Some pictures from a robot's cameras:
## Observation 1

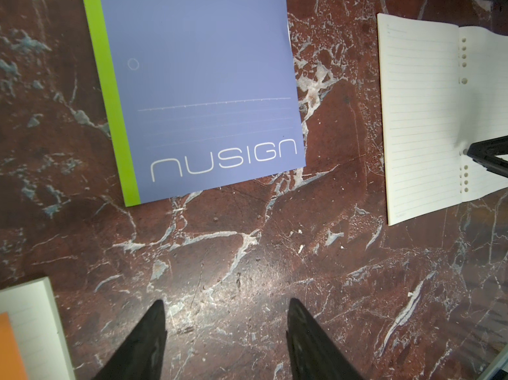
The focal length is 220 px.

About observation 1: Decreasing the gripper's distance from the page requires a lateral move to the right.
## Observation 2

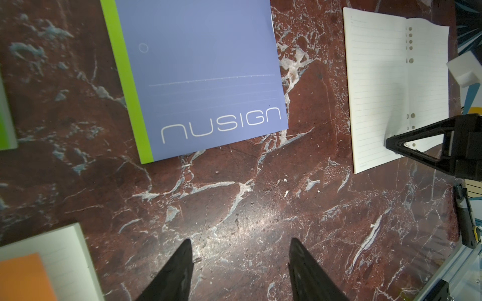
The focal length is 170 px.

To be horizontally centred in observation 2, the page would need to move left.
